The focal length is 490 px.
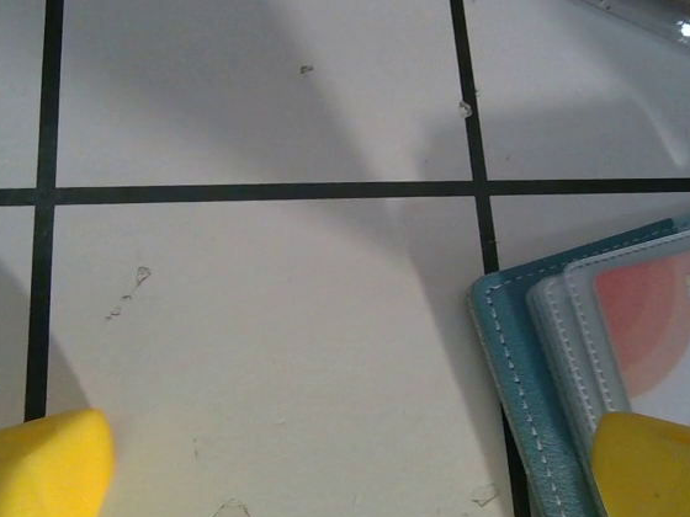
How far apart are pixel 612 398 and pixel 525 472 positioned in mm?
26

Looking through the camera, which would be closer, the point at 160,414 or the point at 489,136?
the point at 160,414

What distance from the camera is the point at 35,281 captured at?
101 mm

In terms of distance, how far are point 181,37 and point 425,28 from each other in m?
0.062

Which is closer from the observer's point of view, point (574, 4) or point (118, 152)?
point (118, 152)

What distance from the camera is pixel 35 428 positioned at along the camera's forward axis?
0.083 metres

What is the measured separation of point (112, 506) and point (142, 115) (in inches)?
3.28

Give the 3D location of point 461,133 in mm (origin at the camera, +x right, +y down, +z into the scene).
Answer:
(29, -31, 122)

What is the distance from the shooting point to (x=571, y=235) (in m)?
0.121

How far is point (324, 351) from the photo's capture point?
0.107m

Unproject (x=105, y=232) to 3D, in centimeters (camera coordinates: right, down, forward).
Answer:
(-5.2, -0.6, 10.5)

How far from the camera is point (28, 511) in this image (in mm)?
71

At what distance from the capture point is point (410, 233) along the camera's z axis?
0.115 metres

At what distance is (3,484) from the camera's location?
0.217 feet

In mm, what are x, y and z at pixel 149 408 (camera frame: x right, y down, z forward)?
(-40, 31, 99)

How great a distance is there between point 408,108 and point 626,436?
85 mm

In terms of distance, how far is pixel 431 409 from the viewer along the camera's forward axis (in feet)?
0.354

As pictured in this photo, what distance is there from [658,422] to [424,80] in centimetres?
9.1

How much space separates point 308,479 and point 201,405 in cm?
2.7

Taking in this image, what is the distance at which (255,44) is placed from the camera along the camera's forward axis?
0.390 feet

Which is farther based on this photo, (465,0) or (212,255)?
(465,0)
